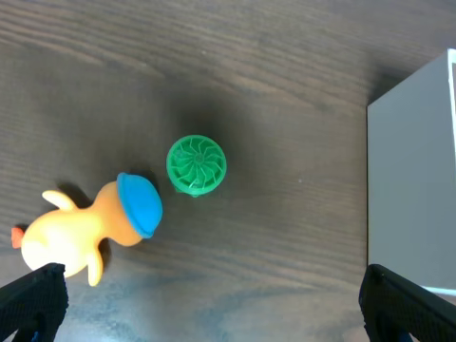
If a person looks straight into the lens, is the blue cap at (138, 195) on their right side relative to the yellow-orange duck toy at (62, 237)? no
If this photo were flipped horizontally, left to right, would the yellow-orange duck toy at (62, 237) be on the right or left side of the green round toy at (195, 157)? right
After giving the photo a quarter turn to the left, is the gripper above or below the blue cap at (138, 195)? above
